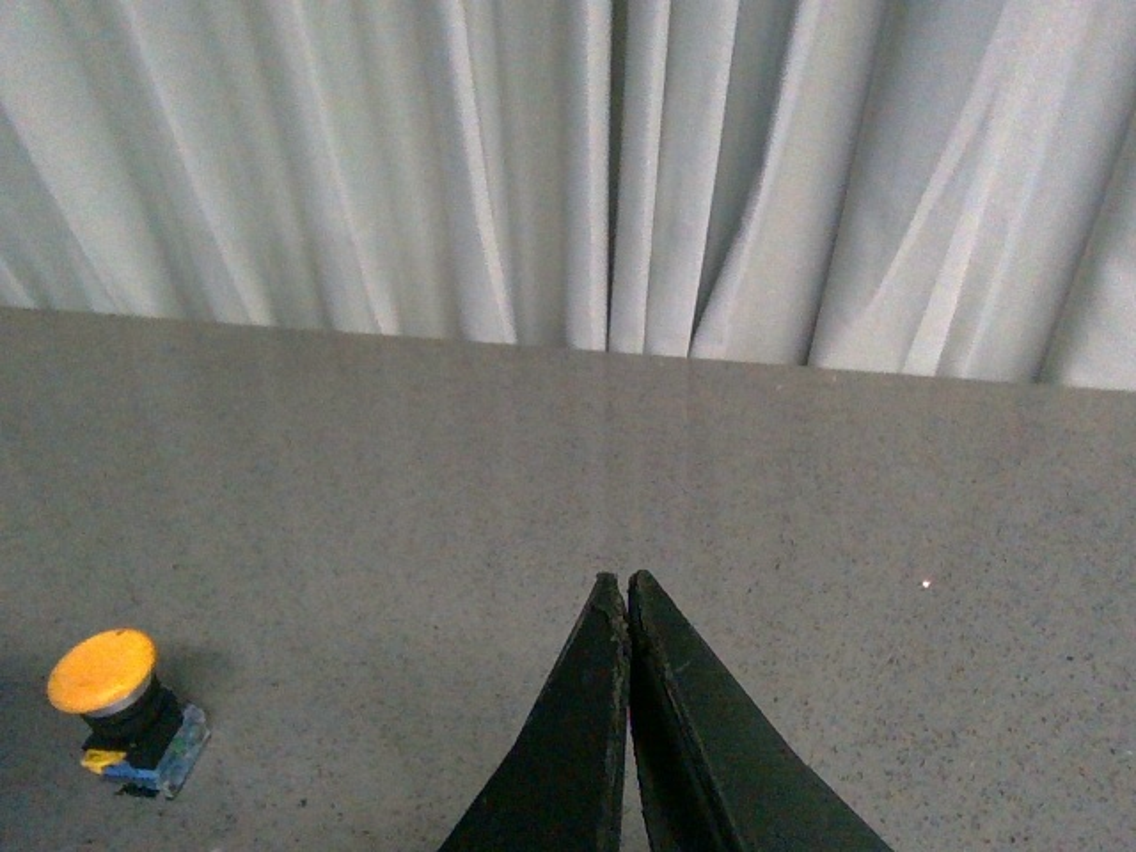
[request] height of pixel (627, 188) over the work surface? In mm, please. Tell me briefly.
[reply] It's 151 mm up.
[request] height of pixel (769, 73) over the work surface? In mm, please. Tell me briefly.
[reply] It's 234 mm up.
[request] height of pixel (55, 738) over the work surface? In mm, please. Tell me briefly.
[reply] It's 0 mm up.
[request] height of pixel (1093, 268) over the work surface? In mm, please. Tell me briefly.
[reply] It's 103 mm up.
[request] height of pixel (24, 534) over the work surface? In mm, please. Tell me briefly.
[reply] Its height is 0 mm.
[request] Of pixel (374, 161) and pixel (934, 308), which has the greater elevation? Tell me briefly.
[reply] Pixel (374, 161) is higher.
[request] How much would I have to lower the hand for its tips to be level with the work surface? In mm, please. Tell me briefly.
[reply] The drop is 226 mm.
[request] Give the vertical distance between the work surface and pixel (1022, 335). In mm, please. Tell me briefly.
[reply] It's 38 mm up.
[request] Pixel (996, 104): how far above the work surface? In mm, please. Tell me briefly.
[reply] Its height is 220 mm.
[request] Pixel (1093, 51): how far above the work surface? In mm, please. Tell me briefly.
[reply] It's 246 mm up.
